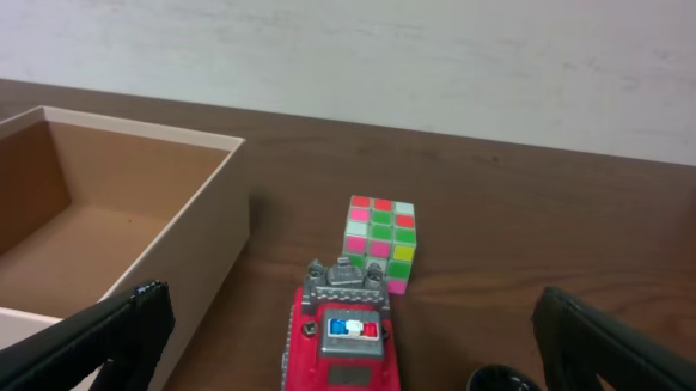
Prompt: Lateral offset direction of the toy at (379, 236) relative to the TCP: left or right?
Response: right

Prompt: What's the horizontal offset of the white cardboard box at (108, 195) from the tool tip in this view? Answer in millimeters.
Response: left: 224 millimeters

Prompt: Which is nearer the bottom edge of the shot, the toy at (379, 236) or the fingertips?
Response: the fingertips

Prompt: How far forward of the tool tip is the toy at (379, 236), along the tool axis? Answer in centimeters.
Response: about 17.8 centimeters

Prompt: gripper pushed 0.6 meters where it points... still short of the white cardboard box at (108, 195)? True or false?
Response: false

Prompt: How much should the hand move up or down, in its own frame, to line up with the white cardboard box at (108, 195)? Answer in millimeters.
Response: down: 95 millimeters

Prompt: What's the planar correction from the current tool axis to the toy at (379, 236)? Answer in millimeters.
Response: right: 23 millimeters, down: 95 millimeters

